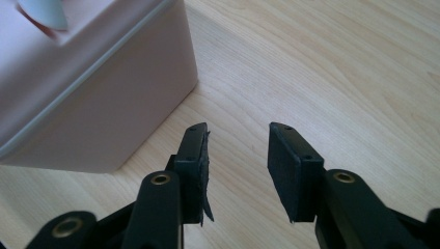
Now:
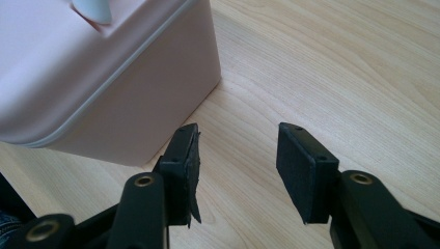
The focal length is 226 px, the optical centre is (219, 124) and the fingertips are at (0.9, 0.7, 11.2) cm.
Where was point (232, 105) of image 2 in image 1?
[209, 110]
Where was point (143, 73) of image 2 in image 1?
[109, 80]
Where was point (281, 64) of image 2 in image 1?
[259, 70]
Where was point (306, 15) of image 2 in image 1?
[286, 20]
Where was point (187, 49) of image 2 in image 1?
[159, 54]
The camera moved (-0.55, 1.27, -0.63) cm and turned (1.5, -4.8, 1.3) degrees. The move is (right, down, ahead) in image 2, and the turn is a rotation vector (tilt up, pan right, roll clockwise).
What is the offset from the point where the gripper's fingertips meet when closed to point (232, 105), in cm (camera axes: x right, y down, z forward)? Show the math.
Same point in image 1: (209, 110)
Lens distortion: small
Without the rotation = (209, 110) rotated by (-1.5, 4.8, -1.3) degrees = (228, 116)
Shift in y = 116 - 105 = 11 px
Pixels from centre = 116 - 124 = -8 px
Depth = (focal length * move down - pixels from centre * move ahead) / shift = (226 * 1.27 - (-8) * (-0.63)) / 11 = (287.02 - 5.04) / 11 = 281.98 / 11 = 25.6 cm
Right of the camera = (x - centre x) * depth / focal length = (232 - 219) * 25.6 / 226 = 1.5 cm
Down from the camera = (y - centre y) * depth / focal length = (105 - 124) * 25.6 / 226 = -2.2 cm
Offset = (right, down, depth) - fingertips = (1.5, -2.2, 25.6) - (0.9, 0.7, 11.2) = (0.6, -2.9, 14.4) cm
Between the fingers? no
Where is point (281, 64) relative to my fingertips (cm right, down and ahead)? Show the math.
Same point in image 1: (259, 70)
Lens distortion: small
Without the rotation = (259, 70) rotated by (-1.5, 4.8, -1.3) degrees = (277, 74)
Shift in y = 74 - 64 = 10 px
Pixels from centre = 74 - 124 = -50 px
Depth = (focal length * move down - pixels from centre * move ahead) / shift = (226 * 1.27 - (-50) * (-0.63)) / 10 = (287.02 - 31.5) / 10 = 255.52 / 10 = 25.6 cm
Right of the camera = (x - centre x) * depth / focal length = (281 - 219) * 25.6 / 226 = 7.0 cm
Down from the camera = (y - centre y) * depth / focal length = (64 - 124) * 25.6 / 226 = -6.8 cm
Offset = (right, down, depth) - fingertips = (7.0, -6.8, 25.6) - (0.9, 0.7, 11.2) = (6.1, -7.5, 14.4) cm
Between the fingers? no
